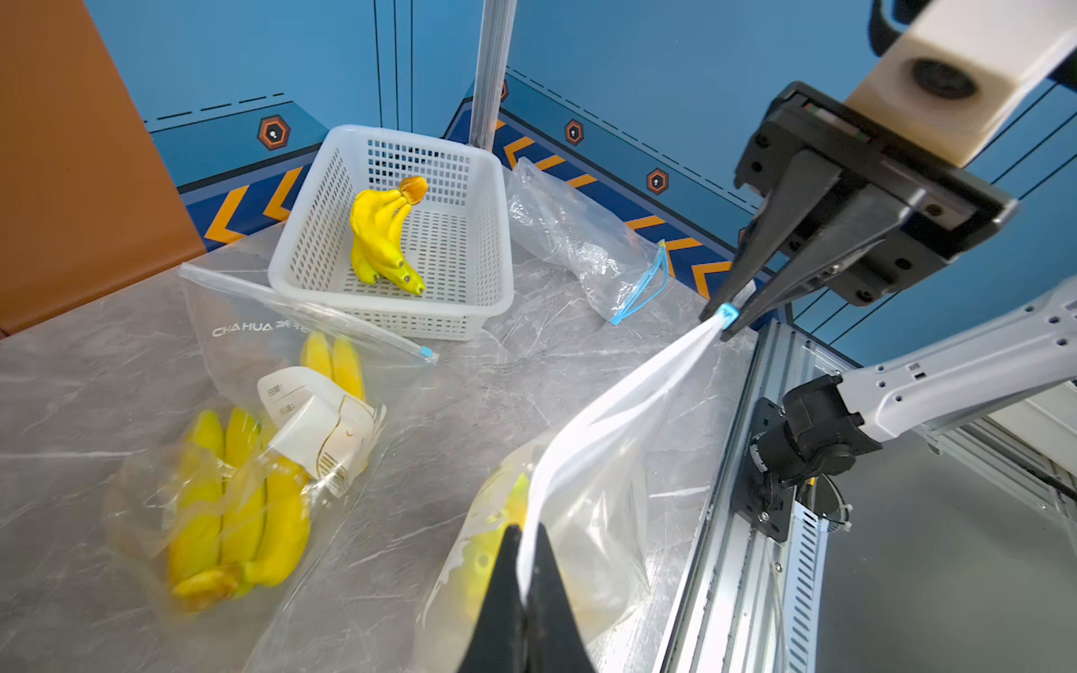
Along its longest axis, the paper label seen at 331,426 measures 93 mm.
